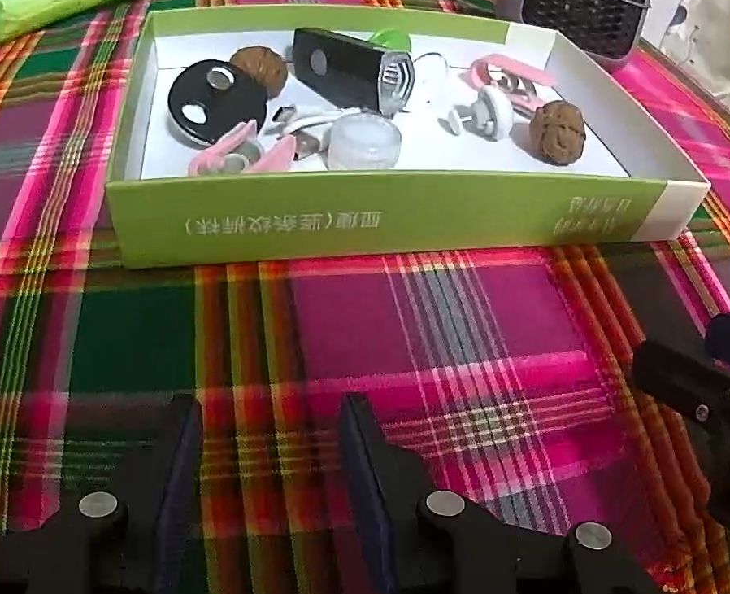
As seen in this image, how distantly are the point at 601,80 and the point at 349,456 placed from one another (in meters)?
0.246

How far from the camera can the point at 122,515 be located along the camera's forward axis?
0.224 feet

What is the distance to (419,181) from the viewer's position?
0.472 ft

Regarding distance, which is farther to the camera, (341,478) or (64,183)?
(64,183)

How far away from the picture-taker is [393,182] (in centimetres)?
14.2

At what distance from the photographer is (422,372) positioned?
14.5 centimetres

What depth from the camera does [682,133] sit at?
0.977ft

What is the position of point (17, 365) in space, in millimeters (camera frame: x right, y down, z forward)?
(-100, 21, 120)

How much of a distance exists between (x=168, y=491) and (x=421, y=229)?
11.3 cm

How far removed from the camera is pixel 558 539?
0.253 feet

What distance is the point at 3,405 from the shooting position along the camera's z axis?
11.1cm

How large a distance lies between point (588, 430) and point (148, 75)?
22.3 centimetres

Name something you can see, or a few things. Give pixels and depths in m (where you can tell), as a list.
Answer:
- black disc [215,102]: 0.180 m
- clear round lid [363,141]

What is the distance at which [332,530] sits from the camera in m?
0.112

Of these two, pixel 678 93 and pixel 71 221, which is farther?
pixel 678 93

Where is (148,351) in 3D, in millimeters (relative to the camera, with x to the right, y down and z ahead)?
(-61, 16, 133)

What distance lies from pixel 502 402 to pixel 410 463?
5.8cm

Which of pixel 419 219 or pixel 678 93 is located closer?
pixel 419 219
